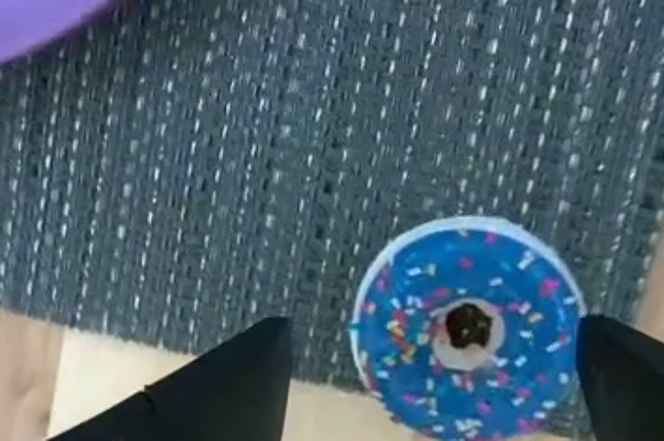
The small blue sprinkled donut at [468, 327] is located 0.007 m from the end effector's fingertips.
